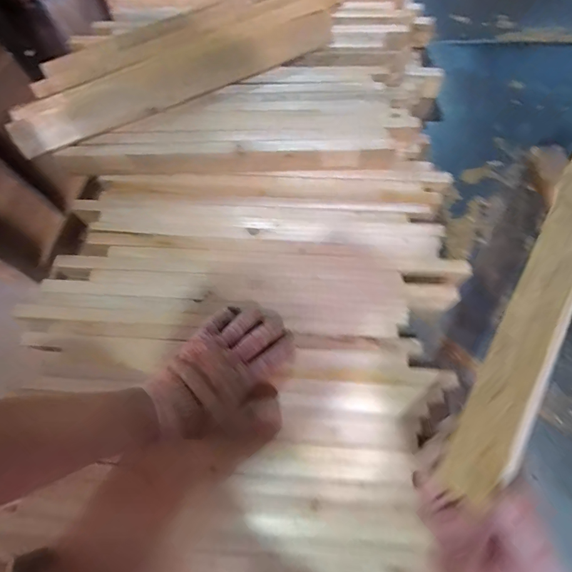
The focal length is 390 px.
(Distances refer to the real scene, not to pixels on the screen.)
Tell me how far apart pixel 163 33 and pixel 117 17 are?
0.535ft

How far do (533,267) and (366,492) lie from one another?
302 millimetres

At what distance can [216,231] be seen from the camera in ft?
1.859

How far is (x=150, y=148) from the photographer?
1.902 ft

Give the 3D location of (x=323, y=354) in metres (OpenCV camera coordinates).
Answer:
(0.048, 0.085, 0.502)

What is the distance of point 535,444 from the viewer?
513 mm

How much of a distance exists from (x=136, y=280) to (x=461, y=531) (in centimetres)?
46.4

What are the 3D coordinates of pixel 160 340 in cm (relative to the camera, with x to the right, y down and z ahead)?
(-16.4, 7.0, 51.8)

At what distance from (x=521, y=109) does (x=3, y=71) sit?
1.196 m

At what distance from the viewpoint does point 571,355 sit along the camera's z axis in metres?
0.541

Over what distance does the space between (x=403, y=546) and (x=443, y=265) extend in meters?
0.330

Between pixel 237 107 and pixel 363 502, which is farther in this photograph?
pixel 237 107

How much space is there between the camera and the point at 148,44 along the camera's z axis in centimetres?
57.7

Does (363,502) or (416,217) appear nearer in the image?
(363,502)

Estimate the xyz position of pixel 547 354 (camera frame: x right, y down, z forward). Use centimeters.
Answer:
(22.9, 5.9, 35.1)

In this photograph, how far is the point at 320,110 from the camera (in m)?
0.583

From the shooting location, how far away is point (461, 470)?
0.341 metres

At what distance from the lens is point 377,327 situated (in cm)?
51.4

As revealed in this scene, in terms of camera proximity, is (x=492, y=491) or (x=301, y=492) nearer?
(x=492, y=491)

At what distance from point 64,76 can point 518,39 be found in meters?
0.839

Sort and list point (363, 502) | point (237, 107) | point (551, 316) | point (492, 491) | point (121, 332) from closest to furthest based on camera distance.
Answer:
point (492, 491)
point (551, 316)
point (363, 502)
point (121, 332)
point (237, 107)

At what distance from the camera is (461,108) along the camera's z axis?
0.701 metres

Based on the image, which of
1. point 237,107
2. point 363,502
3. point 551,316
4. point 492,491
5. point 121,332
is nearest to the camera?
point 492,491
